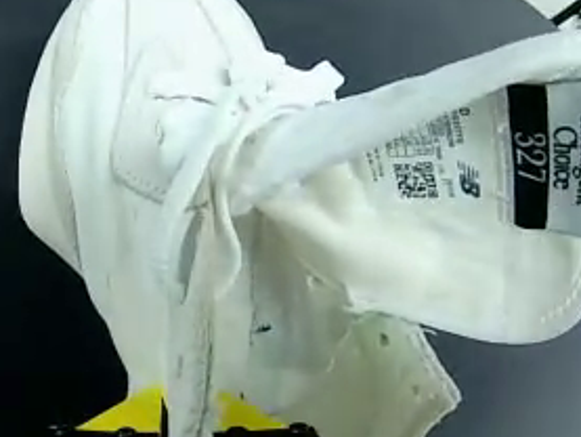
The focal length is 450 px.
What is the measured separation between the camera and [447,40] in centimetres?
36.5

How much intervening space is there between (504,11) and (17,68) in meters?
0.49

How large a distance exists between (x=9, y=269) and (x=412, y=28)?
1.147 ft

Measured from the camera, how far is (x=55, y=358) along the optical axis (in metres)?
0.19

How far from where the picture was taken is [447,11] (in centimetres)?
37.9

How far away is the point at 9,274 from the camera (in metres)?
0.19

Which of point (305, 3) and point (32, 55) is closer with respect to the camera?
point (32, 55)

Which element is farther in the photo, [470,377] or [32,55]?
[470,377]

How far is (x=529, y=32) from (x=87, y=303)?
21.30 inches

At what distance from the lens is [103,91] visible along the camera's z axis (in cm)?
12.3

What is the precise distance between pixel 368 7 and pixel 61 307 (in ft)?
1.02

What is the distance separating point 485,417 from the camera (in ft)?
0.98

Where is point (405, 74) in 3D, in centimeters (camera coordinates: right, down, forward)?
(9.4, -11.0, 32.8)

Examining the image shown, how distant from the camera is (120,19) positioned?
13.2 centimetres

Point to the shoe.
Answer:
(166,162)

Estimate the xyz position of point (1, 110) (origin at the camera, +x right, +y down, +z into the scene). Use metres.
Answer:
(-0.157, -0.061, 0.201)

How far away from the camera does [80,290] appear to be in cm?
20.3
